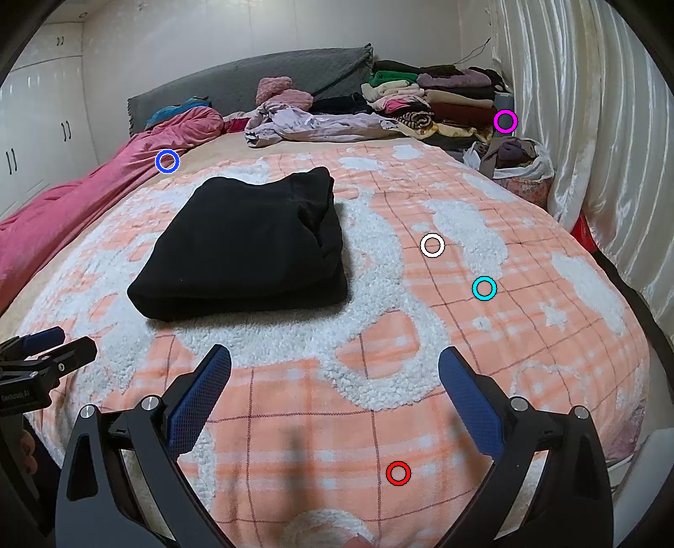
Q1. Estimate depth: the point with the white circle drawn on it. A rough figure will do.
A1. 27cm

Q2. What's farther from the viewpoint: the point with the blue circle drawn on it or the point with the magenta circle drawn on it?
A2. The point with the magenta circle drawn on it

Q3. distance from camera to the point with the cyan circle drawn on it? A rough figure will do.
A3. 22cm

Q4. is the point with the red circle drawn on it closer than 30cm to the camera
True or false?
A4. True

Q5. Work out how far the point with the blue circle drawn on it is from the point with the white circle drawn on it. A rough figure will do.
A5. 122cm

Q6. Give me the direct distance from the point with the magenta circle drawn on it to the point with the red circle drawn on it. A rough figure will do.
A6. 199cm

